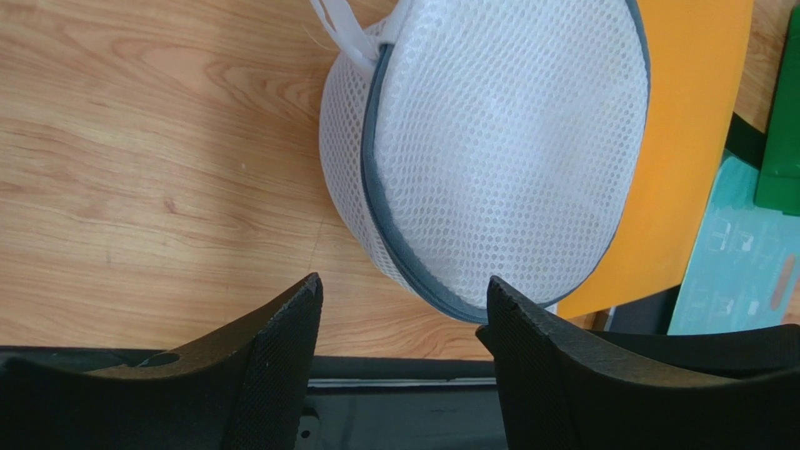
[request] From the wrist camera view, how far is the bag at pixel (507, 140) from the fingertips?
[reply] Close to 7.9 centimeters.
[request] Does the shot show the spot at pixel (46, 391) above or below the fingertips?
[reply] The spot at pixel (46, 391) appears below the fingertips in the shot.
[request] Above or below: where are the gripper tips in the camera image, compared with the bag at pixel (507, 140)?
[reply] The gripper tips appear below the bag at pixel (507, 140) in the camera image.
